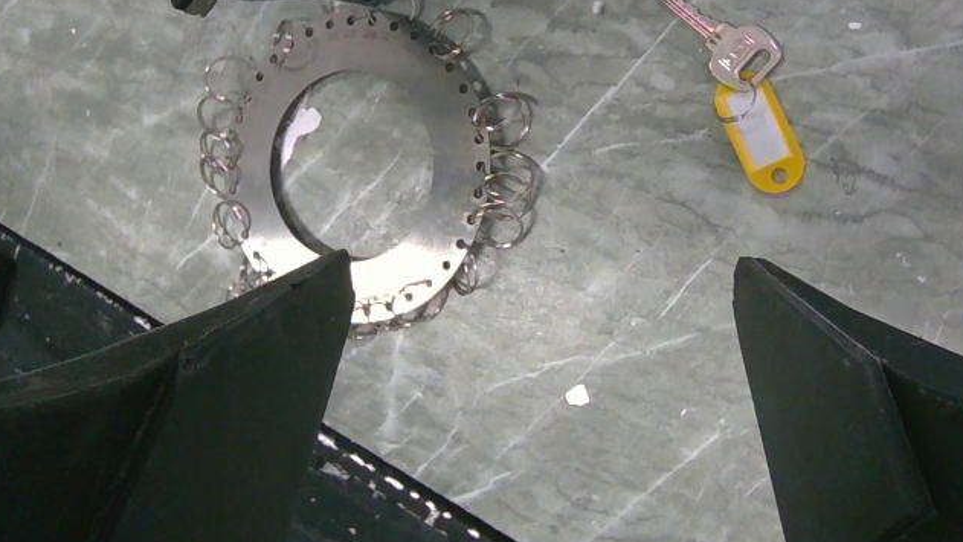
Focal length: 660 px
Does moving the silver key at pixel [734, 43] to the image centre require increasing its x-coordinate?
=> no
Seen from the camera, would moving leftward make the gripper's sideways miss of the silver key at pixel [734, 43] worse?
=> yes
